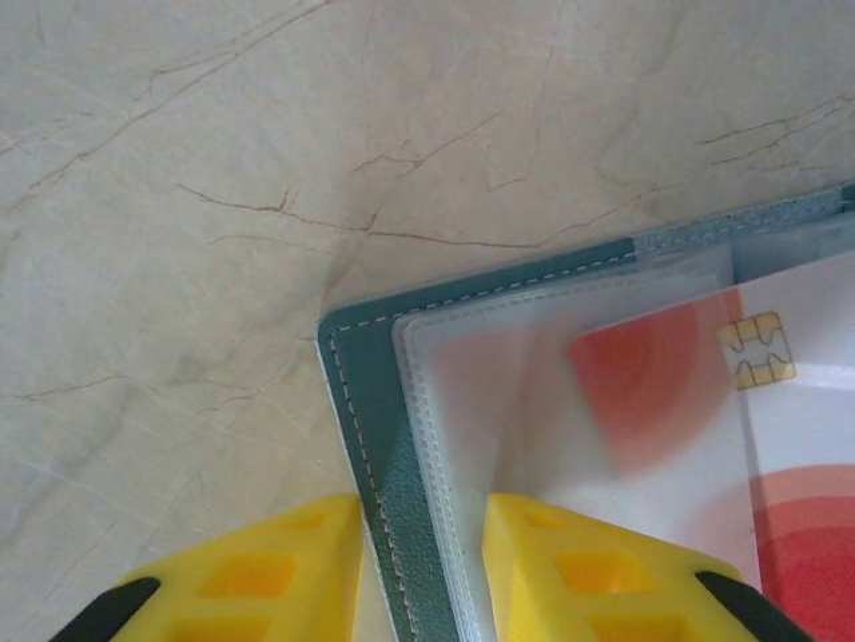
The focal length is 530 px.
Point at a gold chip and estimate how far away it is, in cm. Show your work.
Position in the image: (758, 351)
Edge pixels: (746, 318), (766, 383)
Apparent size = sqrt((766 - 746)^2 + (383 - 318)^2) = 68 px
True size: about 1.2 cm
Distance = focal length * true size / apparent size = 530 * 1.2 / 68 = 9.4 cm
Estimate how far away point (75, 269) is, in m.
0.084
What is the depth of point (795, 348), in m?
0.089
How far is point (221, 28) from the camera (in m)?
0.081
